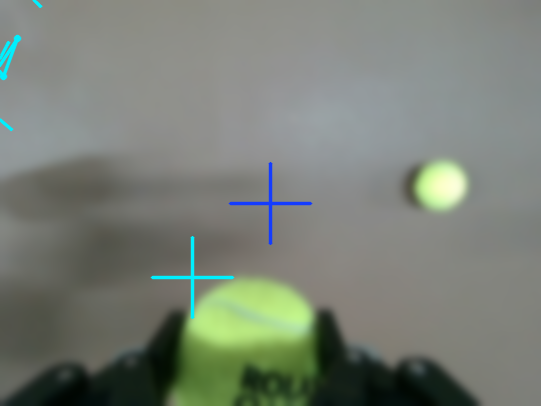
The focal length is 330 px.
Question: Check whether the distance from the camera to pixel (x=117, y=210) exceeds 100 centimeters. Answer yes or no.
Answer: no

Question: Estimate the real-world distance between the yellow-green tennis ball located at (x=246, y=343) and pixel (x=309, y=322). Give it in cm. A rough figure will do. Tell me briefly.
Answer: I get 3 centimeters.

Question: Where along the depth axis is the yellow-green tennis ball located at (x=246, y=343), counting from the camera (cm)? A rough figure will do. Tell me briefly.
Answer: Somewhere near 13 centimeters.

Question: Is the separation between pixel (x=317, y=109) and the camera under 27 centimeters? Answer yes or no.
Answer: no

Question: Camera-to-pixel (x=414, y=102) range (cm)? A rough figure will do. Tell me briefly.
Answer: Its depth is about 47 centimeters.

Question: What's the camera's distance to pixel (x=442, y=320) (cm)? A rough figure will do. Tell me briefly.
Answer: The camera is 53 centimeters from pixel (x=442, y=320).

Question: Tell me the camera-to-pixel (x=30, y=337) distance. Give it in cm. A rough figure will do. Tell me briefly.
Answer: Around 55 centimeters.

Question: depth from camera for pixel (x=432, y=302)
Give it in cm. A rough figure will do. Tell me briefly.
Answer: Close to 52 centimeters.

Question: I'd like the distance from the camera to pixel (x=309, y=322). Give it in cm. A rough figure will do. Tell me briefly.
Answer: About 14 centimeters from the camera.

